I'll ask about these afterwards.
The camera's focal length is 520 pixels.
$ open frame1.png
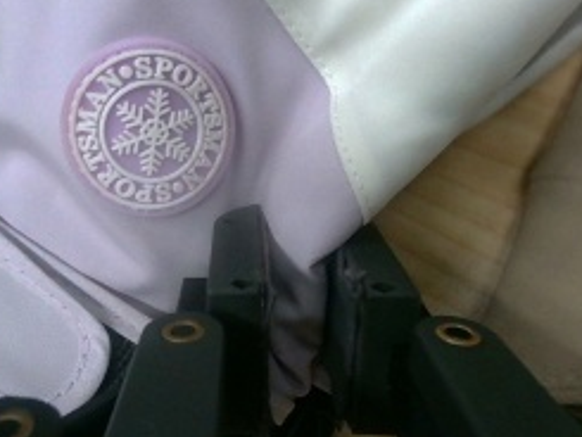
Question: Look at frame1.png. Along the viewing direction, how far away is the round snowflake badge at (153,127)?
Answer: Approximately 0.088m

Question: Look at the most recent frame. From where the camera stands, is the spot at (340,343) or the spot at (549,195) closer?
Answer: The spot at (340,343)

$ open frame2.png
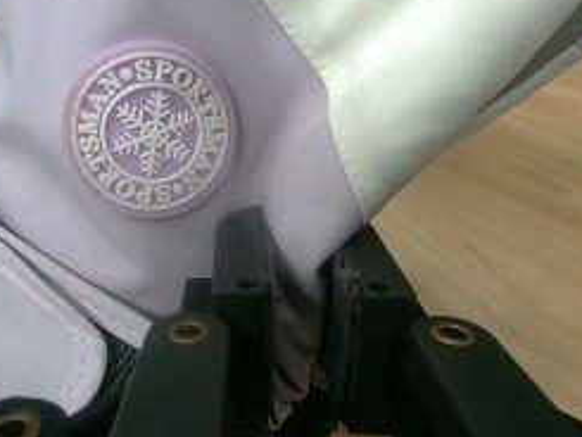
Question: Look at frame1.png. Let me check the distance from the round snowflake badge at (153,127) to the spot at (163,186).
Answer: Approximately 0.010m

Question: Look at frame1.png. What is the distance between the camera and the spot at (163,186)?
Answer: Approximately 0.089m

